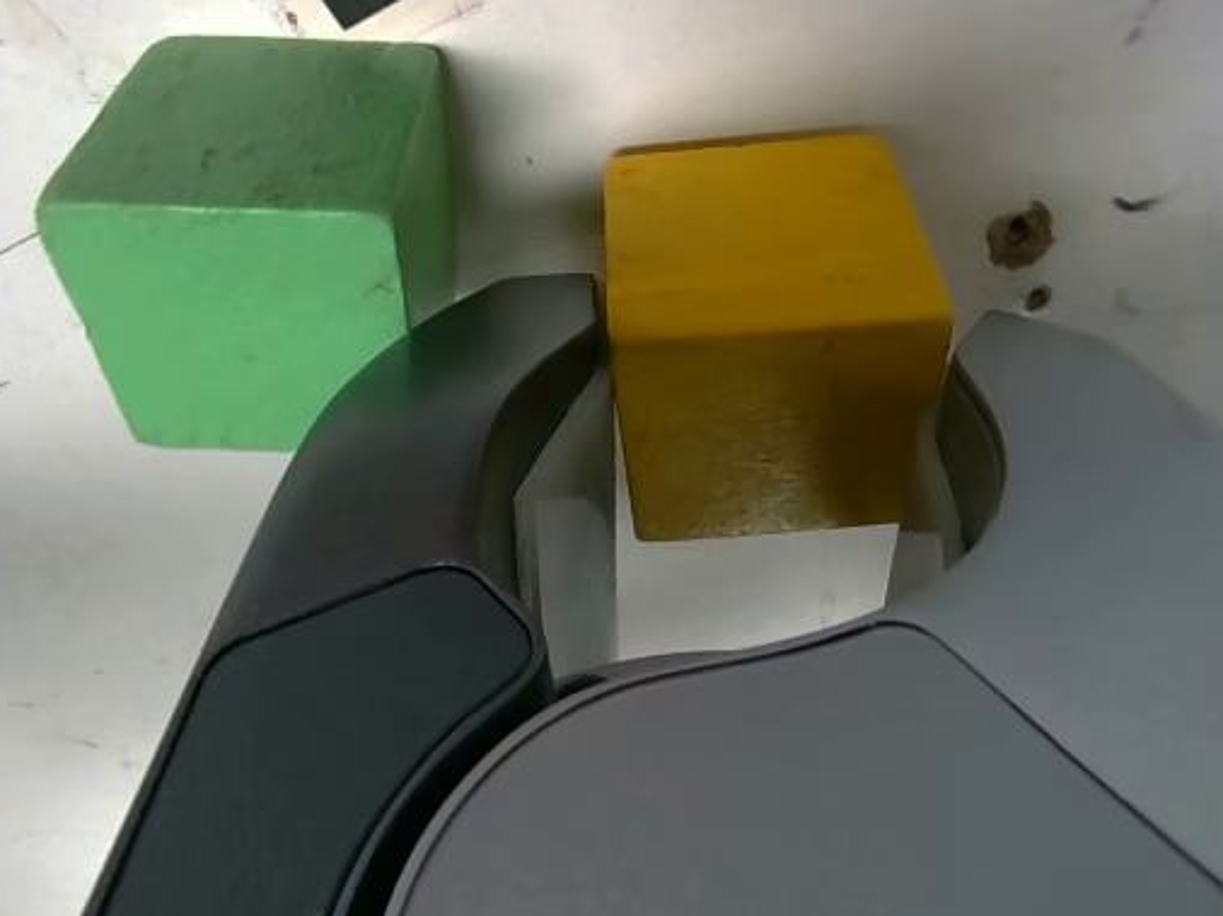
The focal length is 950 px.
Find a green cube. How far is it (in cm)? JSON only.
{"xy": [250, 235], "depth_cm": 10.3}
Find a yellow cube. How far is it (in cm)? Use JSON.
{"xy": [774, 329], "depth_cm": 10.2}
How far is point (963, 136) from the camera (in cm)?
13.4
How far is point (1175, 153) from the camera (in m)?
0.14
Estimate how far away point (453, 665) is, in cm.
6.8
